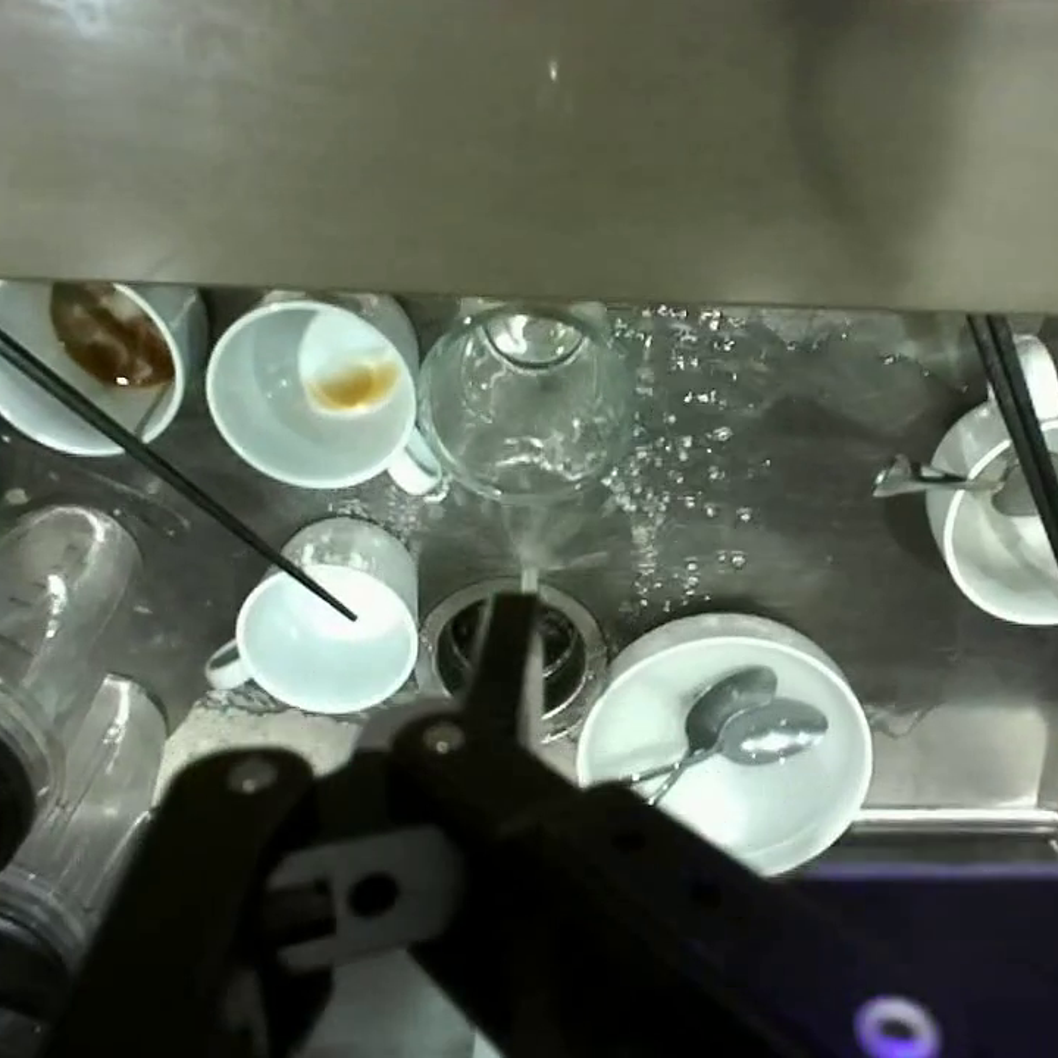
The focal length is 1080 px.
<question>Suppose two copies of the white bowl at pixel (770, 813) slid sideways at the same speed in opposite directions. Which way, right or left, is the one that exits the photo last going?
A: left
B: right</question>
<answer>A</answer>
<question>Which side of the image centre has room free of the cup at pixel (326, 663), right or left?
A: right
B: left</question>
<answer>A</answer>
